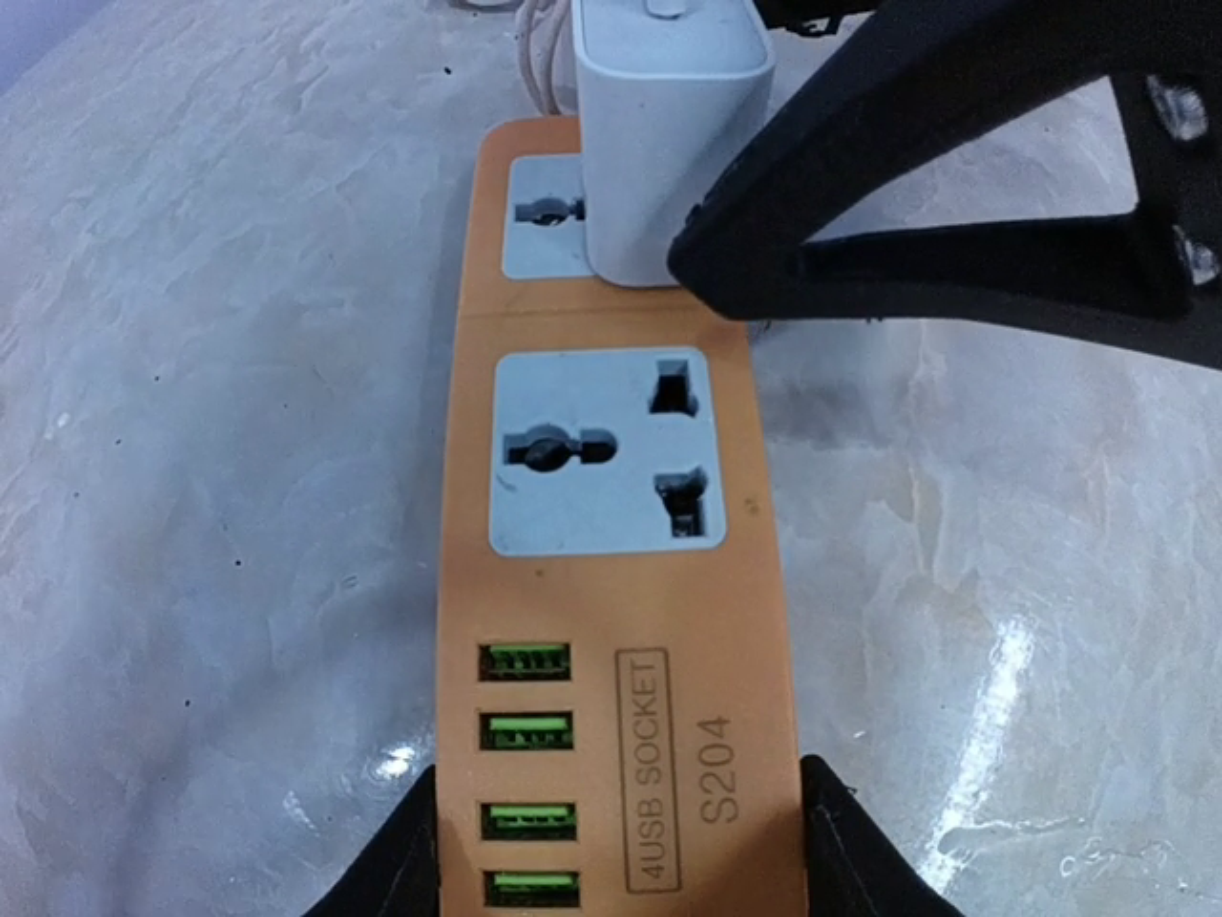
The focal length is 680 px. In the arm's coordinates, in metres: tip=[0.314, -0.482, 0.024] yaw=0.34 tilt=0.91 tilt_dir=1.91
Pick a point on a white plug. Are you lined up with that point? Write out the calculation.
White plug: pixel (659, 134)
Going straight down, the gripper lands at: (621, 793)
Offset right in the picture ≈ 0.008 m
Offset up in the picture ≈ 0.079 m
Picture right, in the arm's axes = (cos(yaw), sin(yaw)) = (cos(0.34), sin(0.34)) = (0.943, 0.333)
Picture up, in the arm's axes = (-sin(yaw), cos(yaw)) = (-0.333, 0.943)
Move = offset right · picture right + offset up · picture up = 0.008 · (0.943, 0.333) + 0.079 · (-0.333, 0.943) = (-0.019, 0.077) m
Target = tip + move = (0.314, -0.482) + (-0.019, 0.077) = (0.295, -0.405) m
Distance to move = √((-0.019)² + 0.077²) = 0.079 m
Lined up (within 0.02 m)? 0.079 ≥ 0.02, so no
